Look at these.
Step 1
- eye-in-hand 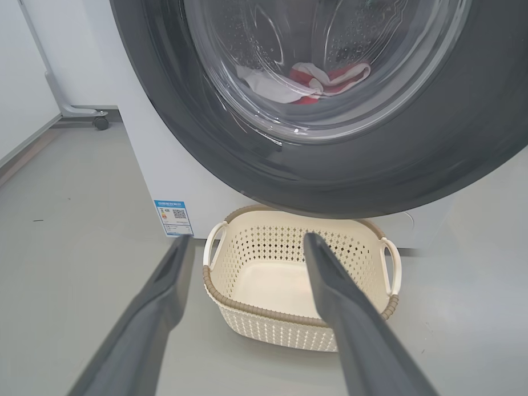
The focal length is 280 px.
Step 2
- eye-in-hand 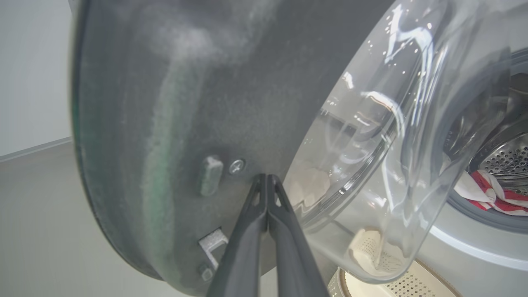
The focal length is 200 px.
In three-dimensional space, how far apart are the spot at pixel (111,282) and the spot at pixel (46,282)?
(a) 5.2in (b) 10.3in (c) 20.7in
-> a
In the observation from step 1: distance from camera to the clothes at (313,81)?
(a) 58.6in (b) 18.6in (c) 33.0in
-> b
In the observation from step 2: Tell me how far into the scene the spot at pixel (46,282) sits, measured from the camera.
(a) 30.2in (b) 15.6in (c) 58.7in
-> b
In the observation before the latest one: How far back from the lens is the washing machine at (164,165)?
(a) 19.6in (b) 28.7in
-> a
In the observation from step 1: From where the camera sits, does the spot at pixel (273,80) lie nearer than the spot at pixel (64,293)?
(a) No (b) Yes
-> b
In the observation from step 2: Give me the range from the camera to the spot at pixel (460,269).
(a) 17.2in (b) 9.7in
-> a
